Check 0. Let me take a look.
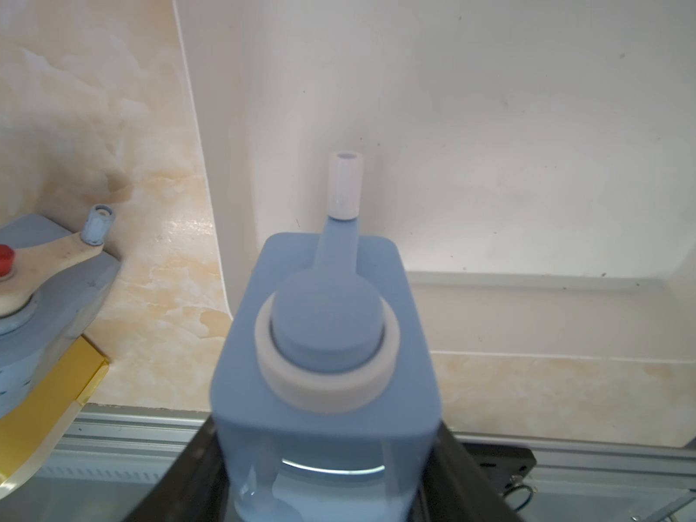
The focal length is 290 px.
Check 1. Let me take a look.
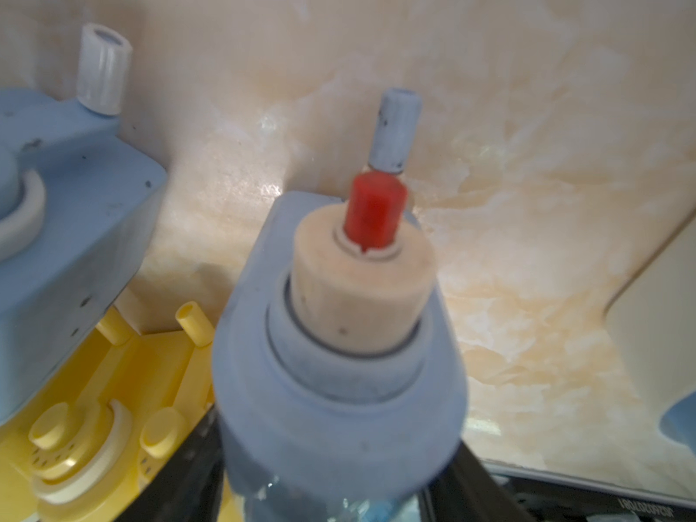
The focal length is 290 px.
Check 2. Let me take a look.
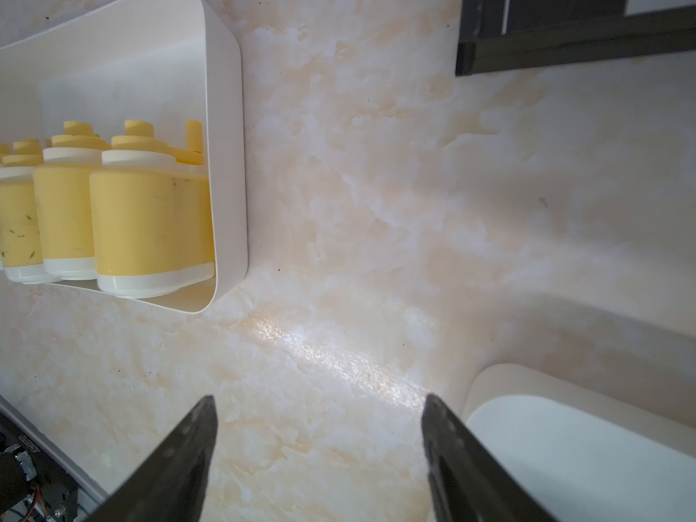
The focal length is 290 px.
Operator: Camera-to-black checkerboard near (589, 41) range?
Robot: around 12.5 cm
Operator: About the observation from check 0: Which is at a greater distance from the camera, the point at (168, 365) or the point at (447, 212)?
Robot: the point at (168, 365)
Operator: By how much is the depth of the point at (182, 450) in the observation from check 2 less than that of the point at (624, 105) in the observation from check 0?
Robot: 7.5 cm
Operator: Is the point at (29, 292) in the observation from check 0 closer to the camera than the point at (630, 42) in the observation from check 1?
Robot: no
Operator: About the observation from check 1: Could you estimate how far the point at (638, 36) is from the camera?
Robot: around 8.5 cm
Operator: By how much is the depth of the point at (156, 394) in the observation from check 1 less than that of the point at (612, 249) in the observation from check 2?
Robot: 2.1 cm
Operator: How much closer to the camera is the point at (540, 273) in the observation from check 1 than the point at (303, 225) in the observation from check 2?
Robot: 6.1 cm
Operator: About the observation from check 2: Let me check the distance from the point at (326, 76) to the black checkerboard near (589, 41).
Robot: around 12.3 cm
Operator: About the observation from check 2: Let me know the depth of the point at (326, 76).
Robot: around 17.5 cm
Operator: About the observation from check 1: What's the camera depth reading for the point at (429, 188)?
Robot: around 11.2 cm
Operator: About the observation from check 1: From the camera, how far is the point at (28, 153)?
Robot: around 6.2 cm
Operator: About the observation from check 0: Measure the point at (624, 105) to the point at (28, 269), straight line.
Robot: around 27.6 cm
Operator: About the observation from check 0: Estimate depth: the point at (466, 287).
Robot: around 19.4 cm
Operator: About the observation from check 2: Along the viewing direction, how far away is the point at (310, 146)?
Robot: around 18.5 cm
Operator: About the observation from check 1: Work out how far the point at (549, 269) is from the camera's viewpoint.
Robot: around 13.3 cm
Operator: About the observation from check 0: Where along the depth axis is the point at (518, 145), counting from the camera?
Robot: around 15.2 cm
